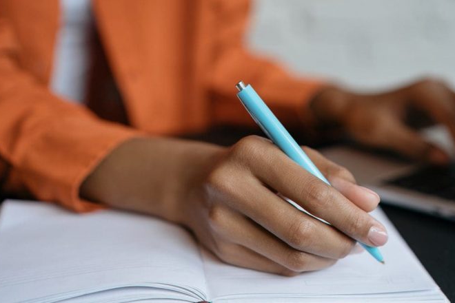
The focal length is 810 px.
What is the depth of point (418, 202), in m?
0.595
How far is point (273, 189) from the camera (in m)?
0.479
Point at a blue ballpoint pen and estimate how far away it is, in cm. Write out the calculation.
Location: (283, 142)
Opposite edges: (238, 82), (382, 263)
Span in the image = √((382 - 238)² + (263 - 82)²) = 231 px
Actual span ≈ 13.3 cm
Depth = focal length · actual span / span in the image = 810 · 13.3 / 231 = 46.6 cm
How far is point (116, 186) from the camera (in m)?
0.557
